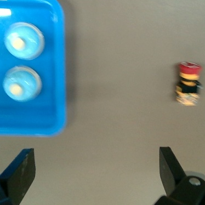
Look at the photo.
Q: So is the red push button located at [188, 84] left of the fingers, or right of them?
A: right
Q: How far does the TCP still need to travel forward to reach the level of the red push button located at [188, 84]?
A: 234 mm
